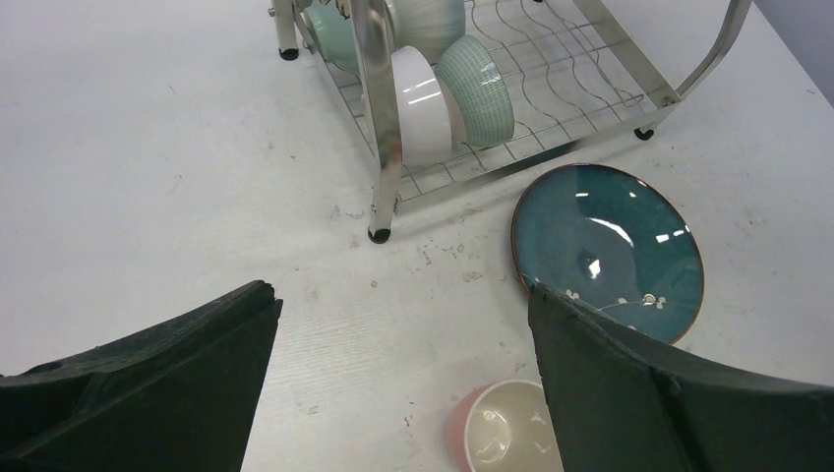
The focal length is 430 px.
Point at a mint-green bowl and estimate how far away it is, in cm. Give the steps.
Pixel: (467, 73)
Edge pixels: (459, 39), (489, 146)
Size in pixels = sqrt((489 - 459)^2 + (146 - 39)^2) = 111 px
Physical size: about 10.3 cm
Distance = focal length * physical size / size in pixels = 430 * 10.3 / 111 = 39.9 cm
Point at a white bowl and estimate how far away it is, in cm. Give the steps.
Pixel: (421, 103)
Edge pixels: (416, 49), (429, 164)
Size in pixels = sqrt((429 - 416)^2 + (164 - 49)^2) = 116 px
Physical size: about 9.7 cm
Distance = focal length * physical size / size in pixels = 430 * 9.7 / 116 = 36.0 cm
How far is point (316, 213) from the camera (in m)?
0.442
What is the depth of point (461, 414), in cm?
31.9
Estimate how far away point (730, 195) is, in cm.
53.7
